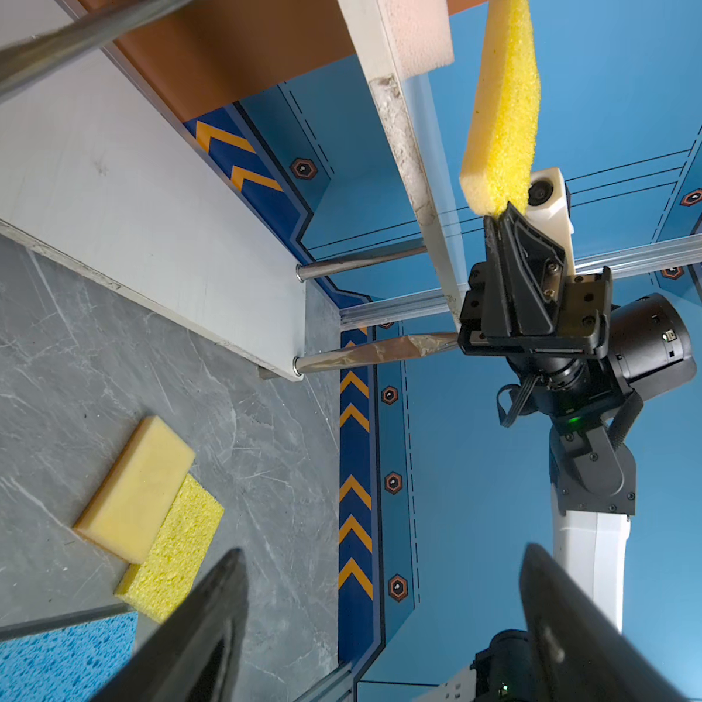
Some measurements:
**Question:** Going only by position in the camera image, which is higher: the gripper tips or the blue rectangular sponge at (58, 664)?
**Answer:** The gripper tips.

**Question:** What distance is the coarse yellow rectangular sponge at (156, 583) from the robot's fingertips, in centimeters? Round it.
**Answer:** 42cm.

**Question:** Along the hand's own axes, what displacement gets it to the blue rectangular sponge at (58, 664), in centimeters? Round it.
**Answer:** 25cm left / 26cm down / 11cm forward.

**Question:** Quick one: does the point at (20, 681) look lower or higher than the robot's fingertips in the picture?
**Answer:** Lower.

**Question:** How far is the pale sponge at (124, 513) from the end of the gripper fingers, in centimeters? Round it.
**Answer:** 38cm.

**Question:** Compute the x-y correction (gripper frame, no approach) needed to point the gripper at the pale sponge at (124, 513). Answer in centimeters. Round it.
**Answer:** 24cm left / 21cm down.

